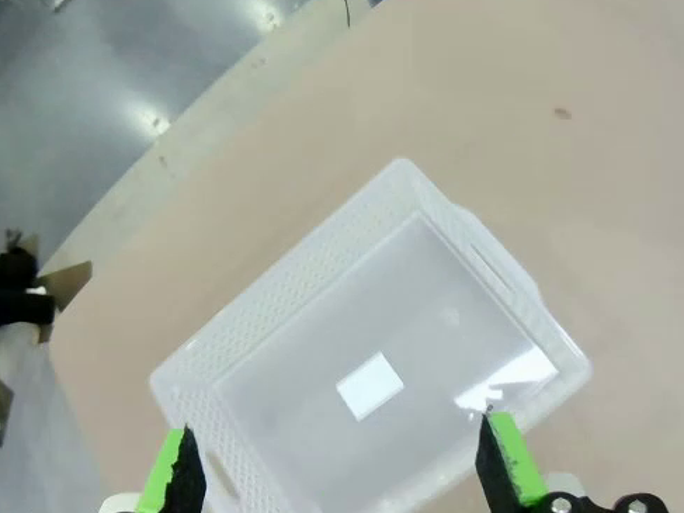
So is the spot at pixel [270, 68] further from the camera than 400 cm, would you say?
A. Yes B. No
B
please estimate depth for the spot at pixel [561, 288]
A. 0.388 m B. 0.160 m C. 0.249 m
A
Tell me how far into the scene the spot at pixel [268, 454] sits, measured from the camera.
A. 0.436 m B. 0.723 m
A
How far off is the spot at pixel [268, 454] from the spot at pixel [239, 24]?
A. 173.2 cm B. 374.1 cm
A
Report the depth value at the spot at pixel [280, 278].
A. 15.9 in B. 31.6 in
A
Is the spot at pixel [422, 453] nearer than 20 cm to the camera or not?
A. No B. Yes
A
